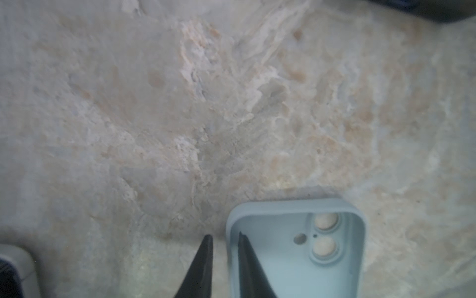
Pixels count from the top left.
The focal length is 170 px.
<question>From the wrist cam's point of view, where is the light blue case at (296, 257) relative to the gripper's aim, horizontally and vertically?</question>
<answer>Right: 0.045 metres; down: 0.016 metres.</answer>
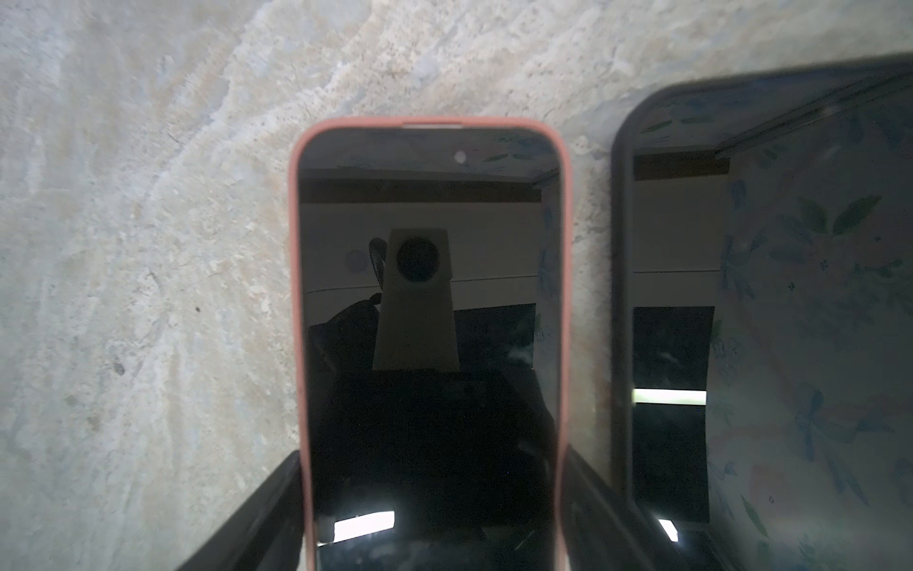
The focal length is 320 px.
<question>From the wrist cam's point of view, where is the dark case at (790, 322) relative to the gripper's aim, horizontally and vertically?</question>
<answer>Right: 0.089 metres; up: 0.045 metres.</answer>
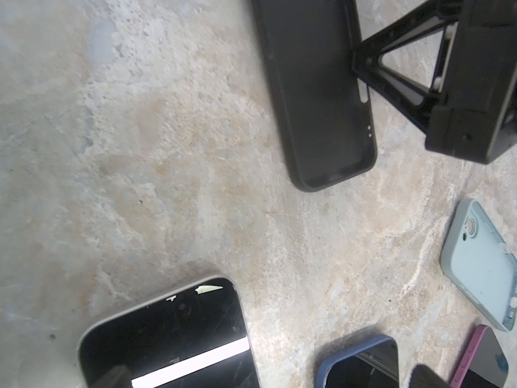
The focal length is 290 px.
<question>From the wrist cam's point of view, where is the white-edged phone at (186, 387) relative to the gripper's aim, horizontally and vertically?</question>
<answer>Left: 0.037 metres; down: 0.038 metres.</answer>
